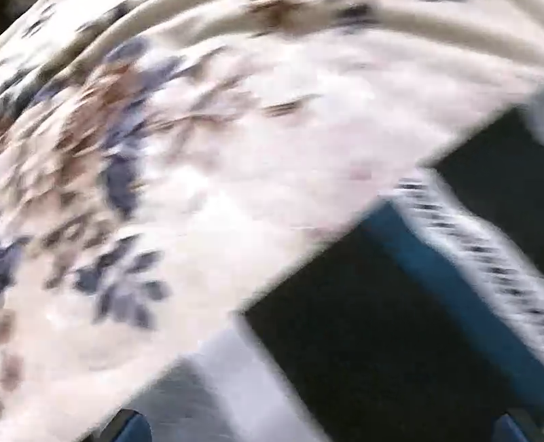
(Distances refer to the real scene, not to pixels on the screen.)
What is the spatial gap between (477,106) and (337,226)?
128mm

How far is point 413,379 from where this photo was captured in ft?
0.528

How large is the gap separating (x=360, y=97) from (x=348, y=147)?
4.4 cm

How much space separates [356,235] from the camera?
208 millimetres

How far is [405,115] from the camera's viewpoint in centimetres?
25.5

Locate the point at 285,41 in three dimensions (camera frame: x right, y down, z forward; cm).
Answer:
(0.8, -14.7, 31.7)

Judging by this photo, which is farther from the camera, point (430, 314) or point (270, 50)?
point (270, 50)

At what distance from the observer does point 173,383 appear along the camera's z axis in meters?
0.196

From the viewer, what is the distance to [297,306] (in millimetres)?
197

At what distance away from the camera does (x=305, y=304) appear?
0.642 feet

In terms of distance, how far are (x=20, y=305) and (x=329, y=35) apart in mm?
316

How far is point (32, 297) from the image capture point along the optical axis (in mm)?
273

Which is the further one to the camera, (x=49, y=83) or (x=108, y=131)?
(x=49, y=83)

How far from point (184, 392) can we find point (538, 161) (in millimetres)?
226

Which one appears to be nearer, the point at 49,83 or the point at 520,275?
the point at 520,275

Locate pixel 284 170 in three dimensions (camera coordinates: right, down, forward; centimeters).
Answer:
(0.8, -3.2, 25.8)

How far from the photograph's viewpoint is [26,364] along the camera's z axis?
0.812 ft
